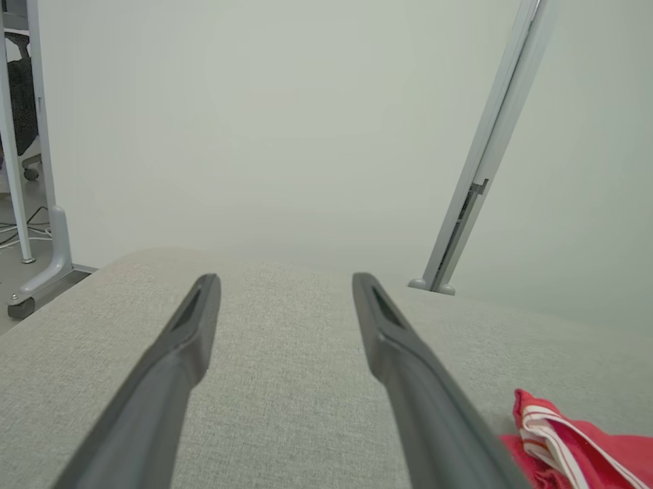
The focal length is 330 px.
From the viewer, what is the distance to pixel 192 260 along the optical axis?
44.2 centimetres

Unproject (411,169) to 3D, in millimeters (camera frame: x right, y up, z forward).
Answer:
(180, 161, 741)

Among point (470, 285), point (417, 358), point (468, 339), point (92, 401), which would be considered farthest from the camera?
point (470, 285)

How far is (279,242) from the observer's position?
80.4 centimetres

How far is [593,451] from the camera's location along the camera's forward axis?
0.697 ft

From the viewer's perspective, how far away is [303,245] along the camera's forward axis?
806 mm

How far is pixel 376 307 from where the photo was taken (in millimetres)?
88

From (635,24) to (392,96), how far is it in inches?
17.71

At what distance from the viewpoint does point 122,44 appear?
2.159 ft

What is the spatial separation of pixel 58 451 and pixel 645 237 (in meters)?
1.057

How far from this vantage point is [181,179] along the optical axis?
2.489 ft

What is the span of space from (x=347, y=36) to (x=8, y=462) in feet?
2.480

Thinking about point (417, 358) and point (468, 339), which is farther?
point (468, 339)

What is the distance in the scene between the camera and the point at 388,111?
0.703m

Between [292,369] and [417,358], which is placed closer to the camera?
[417,358]

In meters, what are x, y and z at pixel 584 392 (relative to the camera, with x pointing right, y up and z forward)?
(0.246, -0.142, 0.325)

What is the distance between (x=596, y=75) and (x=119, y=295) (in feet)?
2.916

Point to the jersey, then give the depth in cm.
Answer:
[616,456], 22.4 cm
